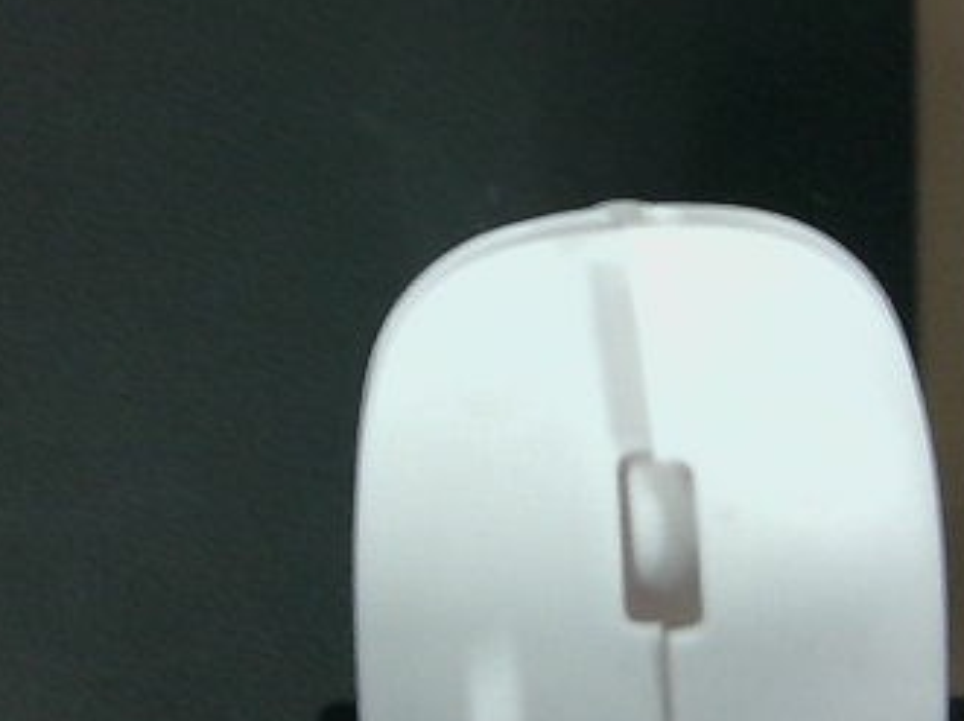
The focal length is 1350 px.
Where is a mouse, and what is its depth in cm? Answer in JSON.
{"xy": [647, 526], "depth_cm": 12.7}
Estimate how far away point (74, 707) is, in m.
0.205
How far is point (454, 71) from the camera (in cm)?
19.8
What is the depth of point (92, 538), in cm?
20.2
